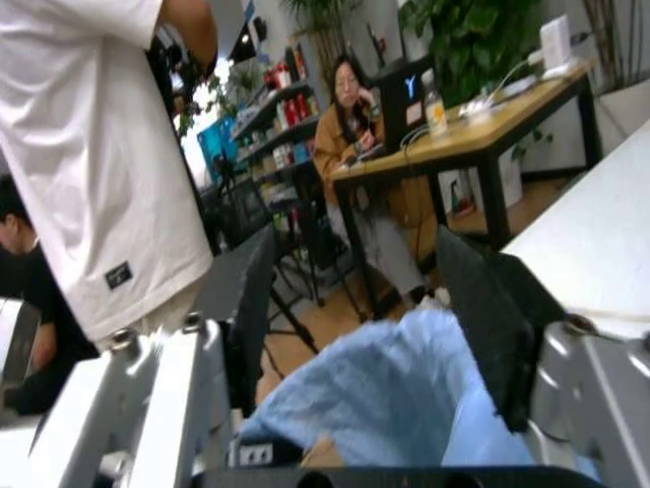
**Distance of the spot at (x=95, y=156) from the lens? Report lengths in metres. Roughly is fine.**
0.6 m from the camera.

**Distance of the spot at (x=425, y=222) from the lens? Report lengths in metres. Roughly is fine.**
3.0 m from the camera.

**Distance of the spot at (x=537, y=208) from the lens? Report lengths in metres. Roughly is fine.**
2.3 m from the camera.

